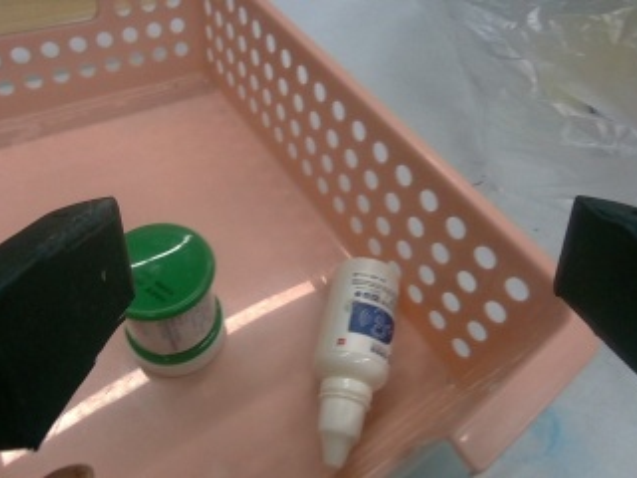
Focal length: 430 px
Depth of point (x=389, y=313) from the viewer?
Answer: 7.1 inches.
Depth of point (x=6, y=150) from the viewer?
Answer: 9.7 inches.
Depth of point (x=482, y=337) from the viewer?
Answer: 6.6 inches.
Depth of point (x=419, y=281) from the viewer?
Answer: 7.4 inches.
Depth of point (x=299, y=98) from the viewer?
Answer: 8.5 inches.
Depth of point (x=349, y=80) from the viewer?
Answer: 7.2 inches.
